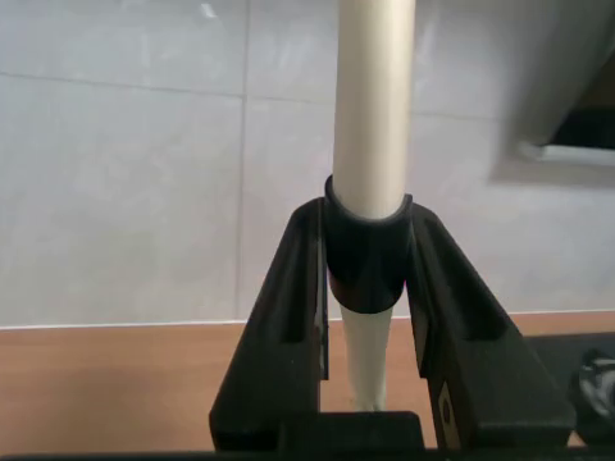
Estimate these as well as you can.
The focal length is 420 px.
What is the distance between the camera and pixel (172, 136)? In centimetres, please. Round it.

62 centimetres

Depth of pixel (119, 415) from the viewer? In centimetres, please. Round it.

56 centimetres

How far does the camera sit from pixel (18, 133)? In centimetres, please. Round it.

58 centimetres

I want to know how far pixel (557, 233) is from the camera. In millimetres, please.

838 millimetres

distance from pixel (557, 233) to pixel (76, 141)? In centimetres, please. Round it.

89 centimetres

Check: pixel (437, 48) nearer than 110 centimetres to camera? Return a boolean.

true

